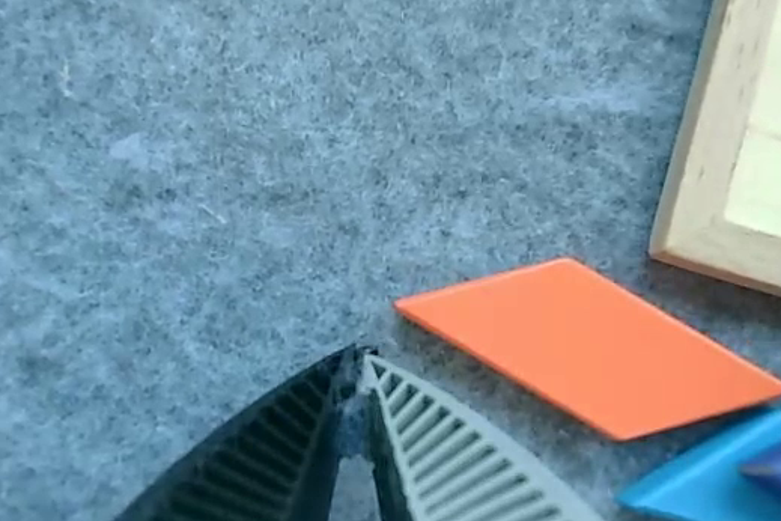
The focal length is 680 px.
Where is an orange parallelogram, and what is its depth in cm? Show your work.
Pixel: (553, 326)
Edge pixels: (559, 405), (626, 291)
Span in pixels = sqrt((626 - 559)**2 + (405 - 291)**2) = 132 px
True span ~ 2.4 cm
Distance from the camera = focal length * true span / span in pixels = 680 * 2.4 / 132 = 12.4 cm
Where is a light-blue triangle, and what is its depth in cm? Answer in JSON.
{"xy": [700, 488], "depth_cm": 12.2}
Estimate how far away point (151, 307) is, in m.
0.131
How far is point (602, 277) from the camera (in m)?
0.125
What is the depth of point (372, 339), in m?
0.132
